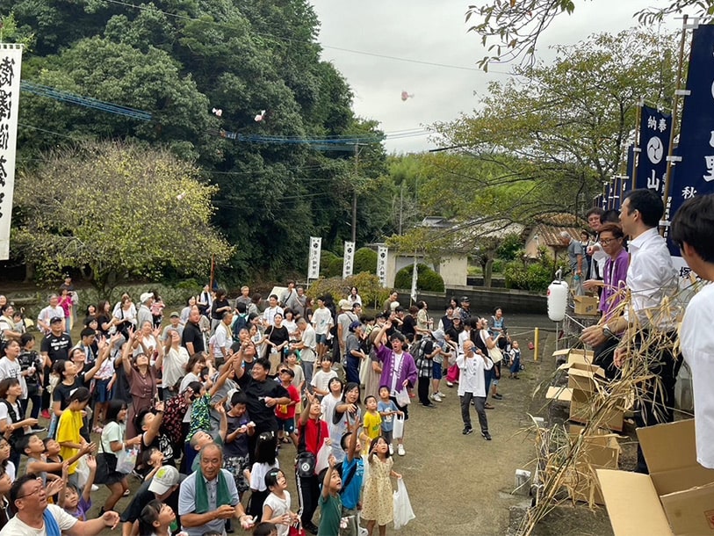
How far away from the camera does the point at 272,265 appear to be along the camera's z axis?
98.1 feet

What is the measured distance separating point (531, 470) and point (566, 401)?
3.96 ft

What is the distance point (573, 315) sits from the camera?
8.07 metres

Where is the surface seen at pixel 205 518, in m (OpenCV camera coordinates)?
(-1.19, 1.97, 4.62)

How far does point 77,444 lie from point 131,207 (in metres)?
13.0

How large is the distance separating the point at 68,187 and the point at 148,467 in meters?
14.1

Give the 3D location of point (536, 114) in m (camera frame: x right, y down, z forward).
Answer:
(4.62, -3.95, 15.44)

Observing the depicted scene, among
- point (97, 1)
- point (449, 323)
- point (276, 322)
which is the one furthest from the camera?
point (97, 1)

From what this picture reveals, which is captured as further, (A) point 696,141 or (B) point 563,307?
(B) point 563,307

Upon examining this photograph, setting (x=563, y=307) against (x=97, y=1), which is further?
(x=97, y=1)

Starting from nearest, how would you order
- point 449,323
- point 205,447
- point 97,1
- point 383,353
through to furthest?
point 205,447 < point 383,353 < point 449,323 < point 97,1

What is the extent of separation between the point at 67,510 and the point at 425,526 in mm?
3838

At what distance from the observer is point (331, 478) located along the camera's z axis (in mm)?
5367

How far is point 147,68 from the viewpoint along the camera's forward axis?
867 inches

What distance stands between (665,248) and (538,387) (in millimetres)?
1171

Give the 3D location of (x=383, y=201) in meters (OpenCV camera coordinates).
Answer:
(1.55, -3.93, 35.19)

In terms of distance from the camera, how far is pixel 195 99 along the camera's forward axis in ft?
75.6

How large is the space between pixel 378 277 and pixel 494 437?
1268 centimetres

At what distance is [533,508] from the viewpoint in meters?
4.09

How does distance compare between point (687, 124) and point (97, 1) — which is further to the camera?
point (97, 1)

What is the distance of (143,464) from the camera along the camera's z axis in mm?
6261

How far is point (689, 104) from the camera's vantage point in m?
5.06

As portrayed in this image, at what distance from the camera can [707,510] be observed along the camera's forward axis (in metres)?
2.10
